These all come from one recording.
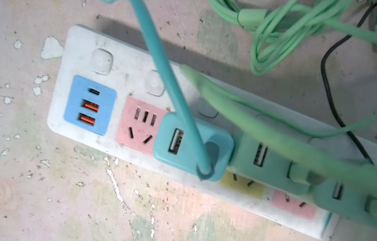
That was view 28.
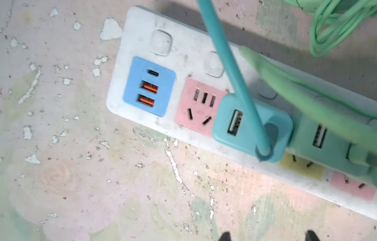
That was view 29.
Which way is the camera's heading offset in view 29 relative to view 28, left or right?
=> Left.
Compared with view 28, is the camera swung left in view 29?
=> Yes.
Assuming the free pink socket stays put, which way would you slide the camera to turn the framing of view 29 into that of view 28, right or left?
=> Right.
